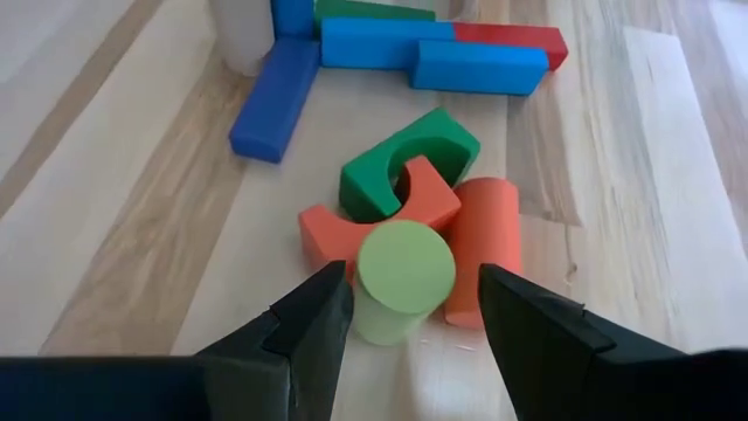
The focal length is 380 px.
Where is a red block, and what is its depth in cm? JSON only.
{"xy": [518, 35], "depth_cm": 23.4}
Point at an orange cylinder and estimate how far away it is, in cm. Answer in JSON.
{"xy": [484, 229], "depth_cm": 15.5}
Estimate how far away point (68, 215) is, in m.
0.165
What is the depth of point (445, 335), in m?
0.161
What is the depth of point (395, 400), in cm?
14.7
